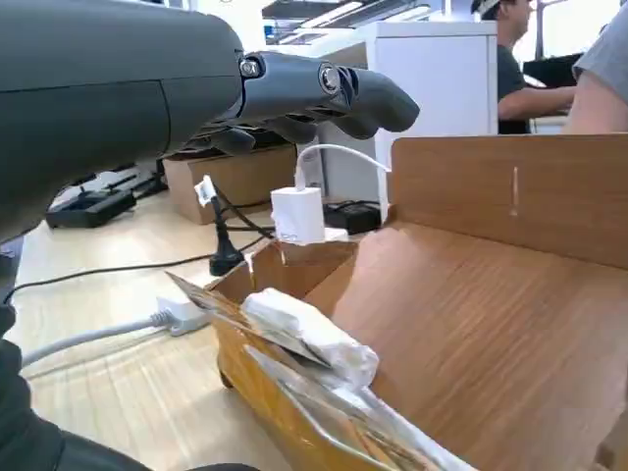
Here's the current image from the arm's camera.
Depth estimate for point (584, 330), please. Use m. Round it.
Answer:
0.17 m
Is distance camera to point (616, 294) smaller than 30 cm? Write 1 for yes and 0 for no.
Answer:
1
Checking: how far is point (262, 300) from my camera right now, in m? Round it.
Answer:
0.25 m
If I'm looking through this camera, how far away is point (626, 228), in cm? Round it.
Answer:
18 cm
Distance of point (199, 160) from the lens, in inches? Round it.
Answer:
28 in
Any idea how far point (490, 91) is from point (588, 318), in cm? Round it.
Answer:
43 cm
